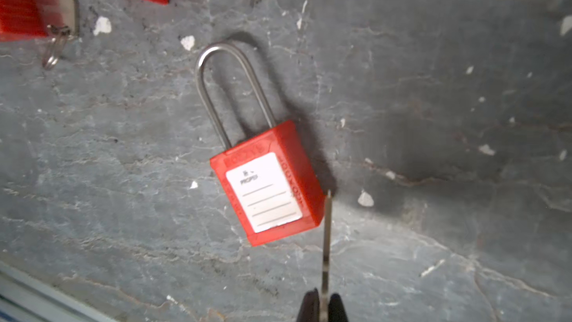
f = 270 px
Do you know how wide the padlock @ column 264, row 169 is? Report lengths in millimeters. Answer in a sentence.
The padlock @ column 264, row 169 is roughly 40 millimeters across.
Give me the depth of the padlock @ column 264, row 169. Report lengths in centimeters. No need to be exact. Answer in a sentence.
The z-distance from the camera to the padlock @ column 264, row 169 is 12 centimeters.
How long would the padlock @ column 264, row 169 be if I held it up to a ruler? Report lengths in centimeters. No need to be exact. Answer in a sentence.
Along its longest axis, the padlock @ column 264, row 169 measures 9 centimeters.
